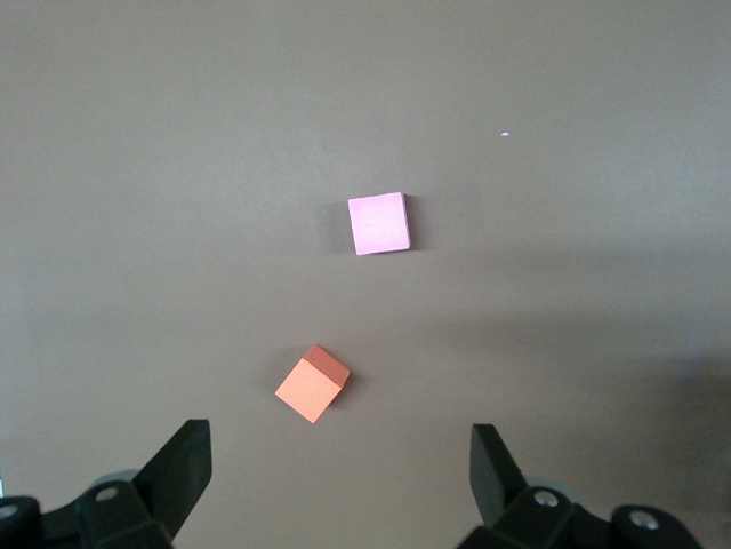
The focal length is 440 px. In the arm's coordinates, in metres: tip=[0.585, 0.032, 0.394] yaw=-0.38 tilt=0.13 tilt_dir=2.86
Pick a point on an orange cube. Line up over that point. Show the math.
Orange cube: at (311, 386)
Where the gripper would land: (401, 296)
Error right in the picture ≈ -0.106 m
Error up in the picture ≈ -0.099 m
Picture right, in the arm's axes = (cos(yaw), sin(yaw)) = (cos(-0.38), sin(-0.38)) = (0.929, -0.371)
Picture up, in the arm's axes = (-sin(yaw), cos(yaw)) = (0.371, 0.929)
Move = error right * picture right + error up * picture up = -0.106 * (0.929, -0.371) + (-0.099) * (0.371, 0.929) = (-0.135, -0.053) m
New position = tip + move = (0.585, 0.032) + (-0.135, -0.053) = (0.450, -0.021) m
Length of the move = sqrt((-0.135)^2 + (-0.053)^2) = 0.145 m
Lined up before the move (within 0.02 m)? 0.145 >= 0.02, so no
